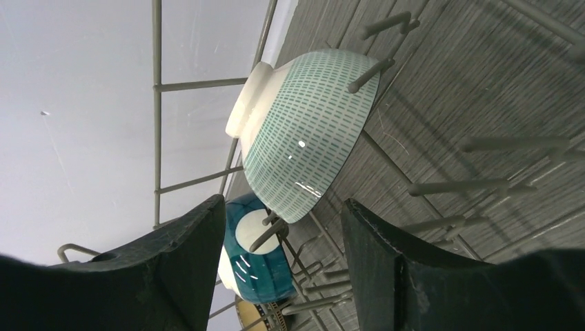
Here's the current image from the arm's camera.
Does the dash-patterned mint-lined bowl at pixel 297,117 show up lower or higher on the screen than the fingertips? higher
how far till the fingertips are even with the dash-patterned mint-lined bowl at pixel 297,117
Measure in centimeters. 2.9
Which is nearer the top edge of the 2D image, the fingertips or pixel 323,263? the fingertips
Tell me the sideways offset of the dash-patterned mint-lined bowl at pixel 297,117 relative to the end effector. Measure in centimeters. right: 0.7
